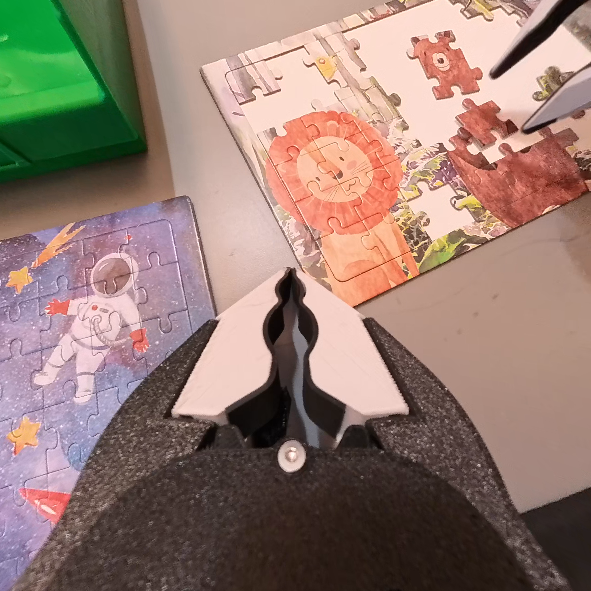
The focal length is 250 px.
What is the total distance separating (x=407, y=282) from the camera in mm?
154

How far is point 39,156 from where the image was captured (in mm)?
141

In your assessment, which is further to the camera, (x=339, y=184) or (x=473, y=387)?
(x=339, y=184)

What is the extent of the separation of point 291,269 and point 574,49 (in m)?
0.294

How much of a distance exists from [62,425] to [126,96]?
0.193 meters

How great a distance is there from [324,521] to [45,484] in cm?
16.2

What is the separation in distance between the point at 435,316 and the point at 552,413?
3.07 inches

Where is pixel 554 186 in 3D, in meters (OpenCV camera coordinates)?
(0.176, -0.074, 0.169)

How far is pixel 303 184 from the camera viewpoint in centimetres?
16.9

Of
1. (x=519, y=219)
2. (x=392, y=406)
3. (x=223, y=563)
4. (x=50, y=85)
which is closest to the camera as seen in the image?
(x=223, y=563)

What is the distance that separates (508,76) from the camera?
0.191 m

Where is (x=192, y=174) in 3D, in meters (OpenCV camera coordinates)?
(-0.071, -0.084, 0.171)

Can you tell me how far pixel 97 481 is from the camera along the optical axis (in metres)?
0.051

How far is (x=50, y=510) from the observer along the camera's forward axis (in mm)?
120

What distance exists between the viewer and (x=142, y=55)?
0.643 feet

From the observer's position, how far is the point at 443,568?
38mm
